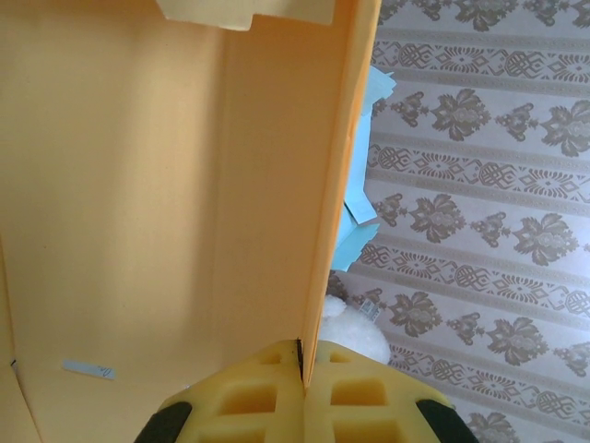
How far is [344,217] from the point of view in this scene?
0.498 m

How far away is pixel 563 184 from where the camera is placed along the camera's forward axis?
45.0cm

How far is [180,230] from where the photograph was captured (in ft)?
0.423

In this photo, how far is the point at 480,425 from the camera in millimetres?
504

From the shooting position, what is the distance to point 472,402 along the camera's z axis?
50.5cm

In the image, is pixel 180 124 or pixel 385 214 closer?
pixel 180 124

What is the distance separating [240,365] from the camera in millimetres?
76

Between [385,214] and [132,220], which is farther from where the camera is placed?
[385,214]

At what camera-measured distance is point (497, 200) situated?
18.65 inches

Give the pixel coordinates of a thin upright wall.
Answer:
[336,184]

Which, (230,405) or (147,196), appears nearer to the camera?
(230,405)

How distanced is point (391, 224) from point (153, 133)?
44.0 centimetres

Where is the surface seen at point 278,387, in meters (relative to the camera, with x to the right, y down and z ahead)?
(-0.004, 0.032, 0.069)

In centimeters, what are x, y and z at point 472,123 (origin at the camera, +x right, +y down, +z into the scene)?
(23.2, -13.0, 47.5)

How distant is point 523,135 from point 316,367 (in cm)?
49.9

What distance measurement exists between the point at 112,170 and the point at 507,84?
19.67 inches

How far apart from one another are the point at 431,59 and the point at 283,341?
0.501 m

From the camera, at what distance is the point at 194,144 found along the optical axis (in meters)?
0.119
